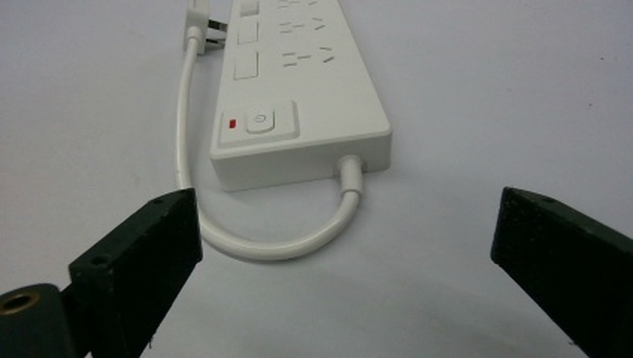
* **plug (x, y):** (200, 26)
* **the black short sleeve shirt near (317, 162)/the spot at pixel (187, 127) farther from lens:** no black short sleeve shirt in view
* **the spot at pixel (382, 38) camera range (centimetres):** 25.6
* **spatial distance the spot at pixel (499, 136) to the spot at pixel (574, 182) (centimetres):** 4.0
